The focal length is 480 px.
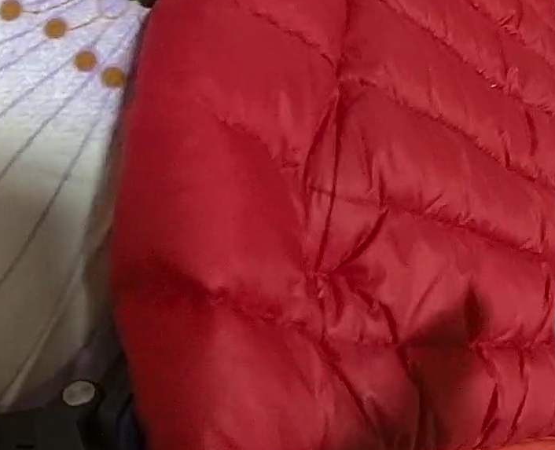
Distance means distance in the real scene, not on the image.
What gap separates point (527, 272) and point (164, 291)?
4.64 inches

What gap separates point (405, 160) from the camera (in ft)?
0.419

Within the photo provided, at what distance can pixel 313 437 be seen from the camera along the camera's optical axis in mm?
97

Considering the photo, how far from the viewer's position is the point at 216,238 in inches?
3.69

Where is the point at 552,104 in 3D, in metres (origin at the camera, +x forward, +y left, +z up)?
(0.187, -0.121, 0.053)

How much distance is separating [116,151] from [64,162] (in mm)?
13

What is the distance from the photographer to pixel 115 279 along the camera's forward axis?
97mm

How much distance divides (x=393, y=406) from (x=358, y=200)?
52mm

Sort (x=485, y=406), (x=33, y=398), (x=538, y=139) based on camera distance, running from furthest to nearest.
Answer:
1. (x=538, y=139)
2. (x=485, y=406)
3. (x=33, y=398)

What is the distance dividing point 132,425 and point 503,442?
11.1cm

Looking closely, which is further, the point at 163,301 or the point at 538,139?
the point at 538,139

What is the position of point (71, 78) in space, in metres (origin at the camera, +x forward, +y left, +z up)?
(0.106, 0.051, 0.033)

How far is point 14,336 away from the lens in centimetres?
9.1

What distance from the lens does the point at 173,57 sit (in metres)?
0.104

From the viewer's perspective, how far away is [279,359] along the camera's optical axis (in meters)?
0.096

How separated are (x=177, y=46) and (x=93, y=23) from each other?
1.04 inches

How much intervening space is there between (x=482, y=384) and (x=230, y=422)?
7.8 centimetres

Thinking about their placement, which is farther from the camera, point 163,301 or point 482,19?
point 482,19

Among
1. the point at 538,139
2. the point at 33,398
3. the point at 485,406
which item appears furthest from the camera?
the point at 538,139

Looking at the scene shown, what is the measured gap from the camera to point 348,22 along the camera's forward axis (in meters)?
0.135

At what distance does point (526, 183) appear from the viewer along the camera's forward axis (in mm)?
159

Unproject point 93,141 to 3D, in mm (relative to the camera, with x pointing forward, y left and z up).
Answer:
(107, 44, 18)

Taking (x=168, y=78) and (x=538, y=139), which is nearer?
(x=168, y=78)
